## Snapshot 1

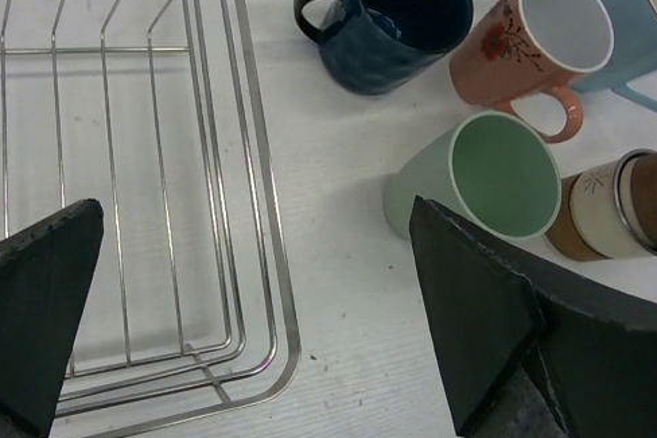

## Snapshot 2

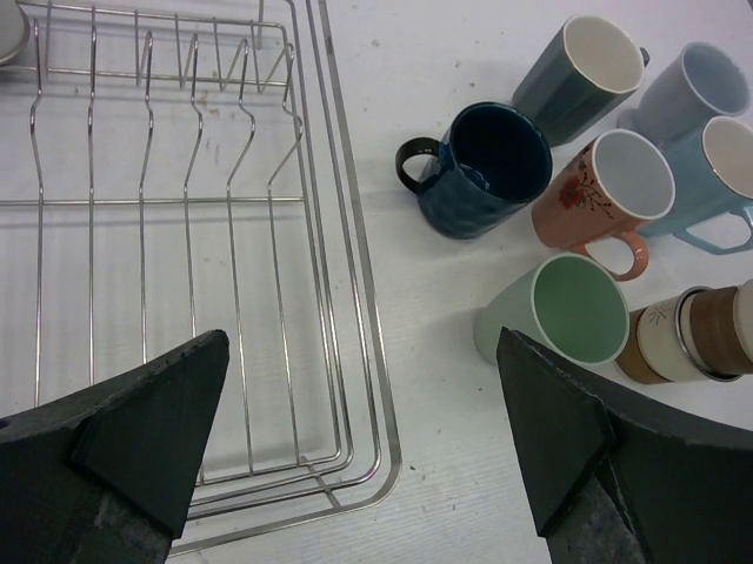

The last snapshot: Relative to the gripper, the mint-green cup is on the right.
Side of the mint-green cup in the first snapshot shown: right.
